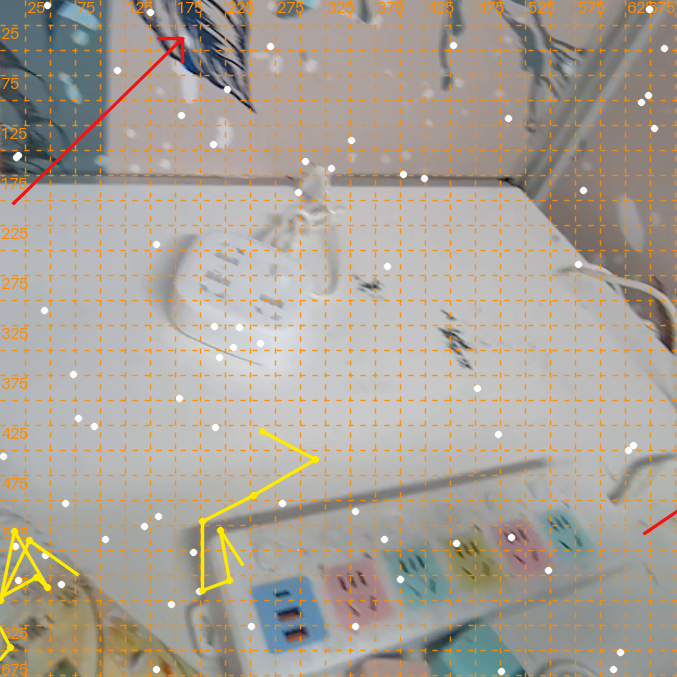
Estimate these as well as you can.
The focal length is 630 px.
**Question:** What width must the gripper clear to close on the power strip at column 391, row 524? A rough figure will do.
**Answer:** 81 millimetres.

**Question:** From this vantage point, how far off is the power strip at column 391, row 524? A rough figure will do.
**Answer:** 379 millimetres.

